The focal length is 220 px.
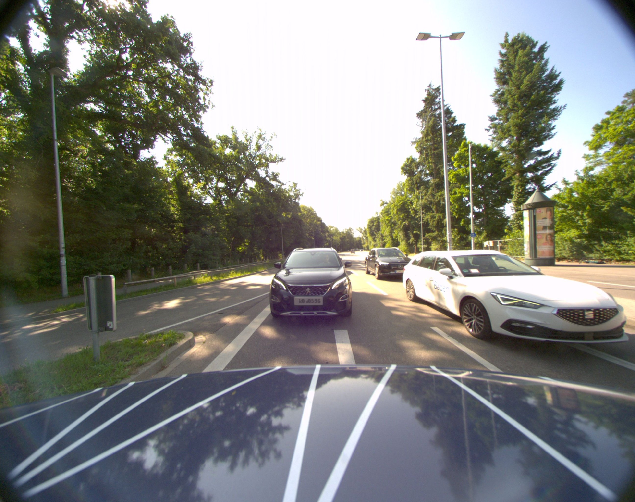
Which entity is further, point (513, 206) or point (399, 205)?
point (399, 205)

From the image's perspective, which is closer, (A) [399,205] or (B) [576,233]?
(B) [576,233]

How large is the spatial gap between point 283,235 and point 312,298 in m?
45.2

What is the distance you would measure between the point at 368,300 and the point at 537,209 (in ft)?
53.0

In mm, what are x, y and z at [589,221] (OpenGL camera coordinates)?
(19182, 2225, -15784)

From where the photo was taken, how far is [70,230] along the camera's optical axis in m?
12.1

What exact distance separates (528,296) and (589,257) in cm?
2039

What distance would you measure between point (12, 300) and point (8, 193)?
462 centimetres

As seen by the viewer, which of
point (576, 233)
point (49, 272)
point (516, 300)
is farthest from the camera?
point (576, 233)

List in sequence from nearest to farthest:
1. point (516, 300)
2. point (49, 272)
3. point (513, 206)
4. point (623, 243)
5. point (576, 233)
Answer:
1. point (516, 300)
2. point (49, 272)
3. point (623, 243)
4. point (576, 233)
5. point (513, 206)

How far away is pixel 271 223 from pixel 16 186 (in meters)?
29.6

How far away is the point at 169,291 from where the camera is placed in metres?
10.6

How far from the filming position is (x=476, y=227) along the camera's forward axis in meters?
31.1

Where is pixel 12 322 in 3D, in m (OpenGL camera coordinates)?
(-9.04, -2.03, -6.59)

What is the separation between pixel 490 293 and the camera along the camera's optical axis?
3635 mm

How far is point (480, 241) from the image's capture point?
1170 inches

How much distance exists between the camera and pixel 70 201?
11694 millimetres

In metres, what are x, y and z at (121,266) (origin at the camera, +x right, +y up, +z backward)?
(-12.20, -0.79, -13.81)

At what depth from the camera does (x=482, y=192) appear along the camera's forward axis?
29.7 m

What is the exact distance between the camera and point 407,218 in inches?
2191

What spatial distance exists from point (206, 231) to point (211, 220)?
4790 mm

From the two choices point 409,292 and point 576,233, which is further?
point 576,233

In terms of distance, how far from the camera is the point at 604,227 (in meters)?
15.5
